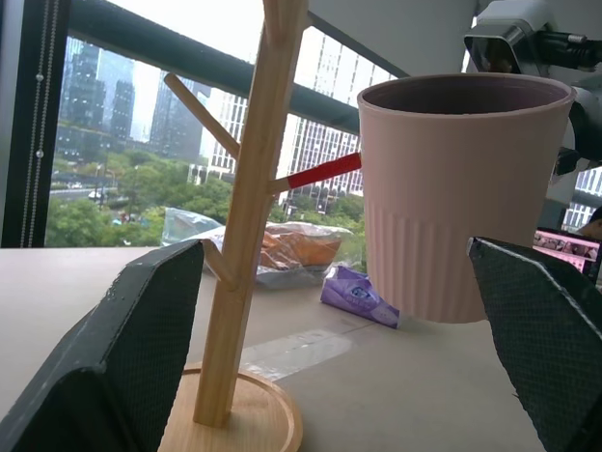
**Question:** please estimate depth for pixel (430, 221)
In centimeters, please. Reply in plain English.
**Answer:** The camera is separated from pixel (430, 221) by 16.4 centimeters.

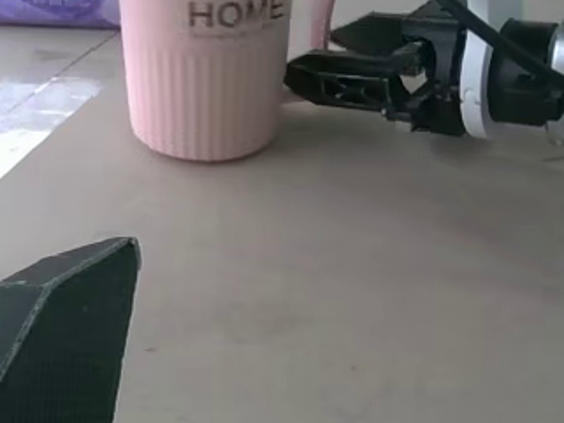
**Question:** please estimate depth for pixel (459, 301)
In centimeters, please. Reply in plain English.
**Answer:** The camera is separated from pixel (459, 301) by 26.4 centimeters.

